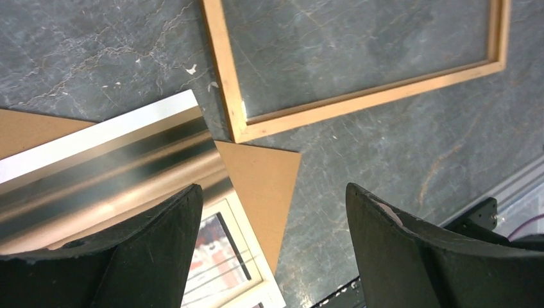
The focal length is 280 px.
1. Nearer to camera: point <278, 240>, or point <87, 126>?
A. point <278, 240>
B. point <87, 126>
B
2. Nearer to camera: point <150, 101>, or point <492, 70>?
A. point <492, 70>
B. point <150, 101>
B
3. Nearer to camera: point <149, 281>, or point <371, 201>?
A. point <149, 281>
B. point <371, 201>
A
